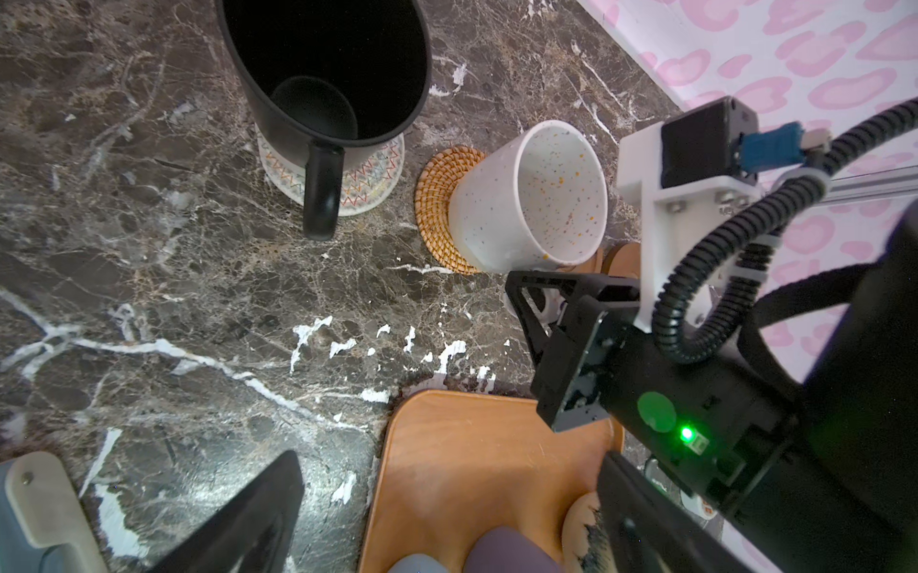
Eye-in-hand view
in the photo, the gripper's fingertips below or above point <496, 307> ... below
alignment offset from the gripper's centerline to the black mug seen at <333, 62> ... left by 2.8 inches / up by 4.5 inches
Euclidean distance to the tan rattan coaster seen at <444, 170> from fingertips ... 9.3 inches
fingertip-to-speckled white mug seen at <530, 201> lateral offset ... right by 3.0 inches
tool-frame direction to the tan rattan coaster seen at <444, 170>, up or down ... up
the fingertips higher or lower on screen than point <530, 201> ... lower
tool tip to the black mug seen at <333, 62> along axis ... 7.3 inches
